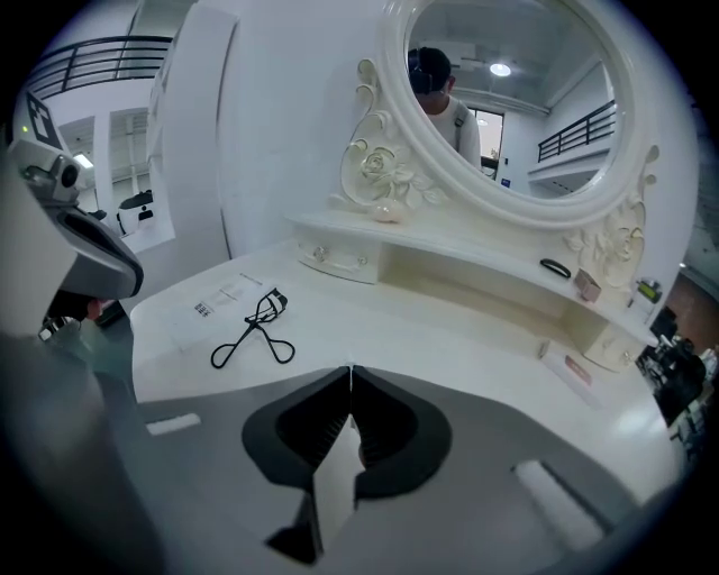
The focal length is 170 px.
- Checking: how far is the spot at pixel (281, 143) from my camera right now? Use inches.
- 15 inches.
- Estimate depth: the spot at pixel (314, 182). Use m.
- 0.40 metres.
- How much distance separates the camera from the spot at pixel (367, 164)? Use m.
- 0.27 metres.
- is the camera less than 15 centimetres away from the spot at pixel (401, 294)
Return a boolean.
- False
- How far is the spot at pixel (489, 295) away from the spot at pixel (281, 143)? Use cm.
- 65 centimetres.
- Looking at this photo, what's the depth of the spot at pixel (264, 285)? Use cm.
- 24 centimetres.
